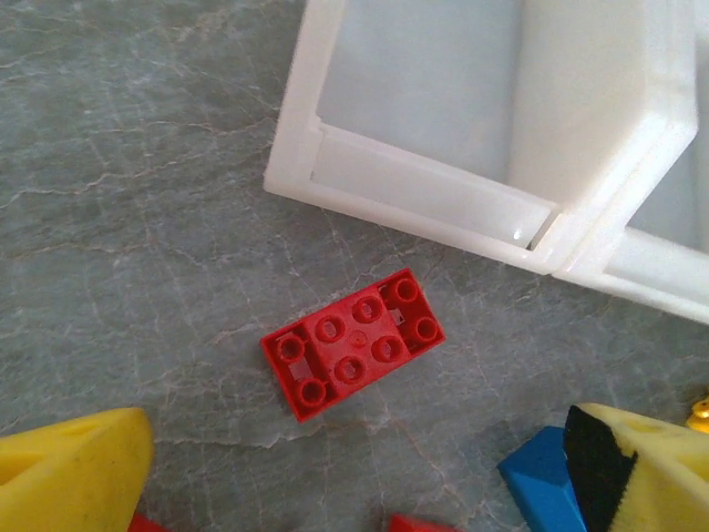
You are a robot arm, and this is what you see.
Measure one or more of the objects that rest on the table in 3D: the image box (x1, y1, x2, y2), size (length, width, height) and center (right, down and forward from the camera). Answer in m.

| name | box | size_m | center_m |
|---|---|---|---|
| red plastic object | [260, 269, 445, 422] | [0.062, 0.032, 0.023] | [-0.001, 0.029, 0.165] |

